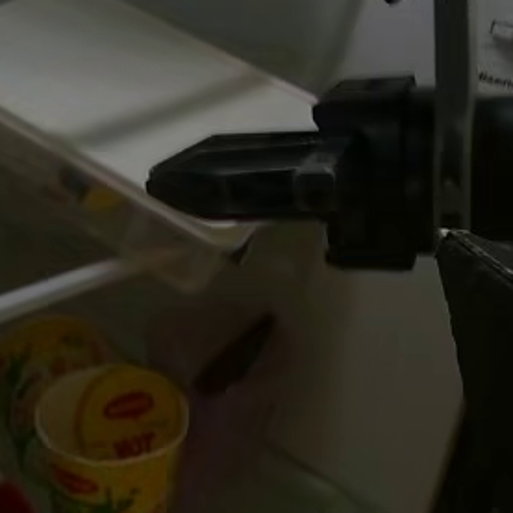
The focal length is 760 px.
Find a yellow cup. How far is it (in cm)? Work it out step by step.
Location: (112, 497)
Endpoints: (49, 485), (178, 460)
Apparent size = sqrt((178 - 49)^2 + (485 - 460)^2) = 131 px
Actual size ≈ 7.2 cm
Distance from the camera = focal length * actual size / apparent size = 760 * 7.2 / 131 = 41.8 cm
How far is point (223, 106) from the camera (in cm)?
41.7
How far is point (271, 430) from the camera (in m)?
0.558
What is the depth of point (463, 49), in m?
0.198
